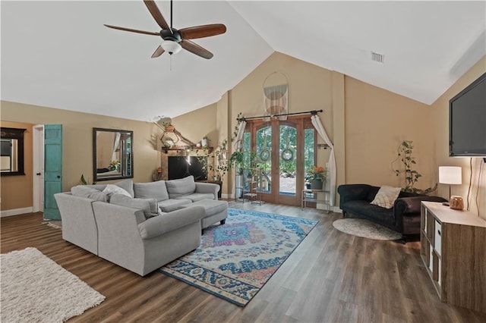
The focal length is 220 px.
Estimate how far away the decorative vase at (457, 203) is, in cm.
254.5
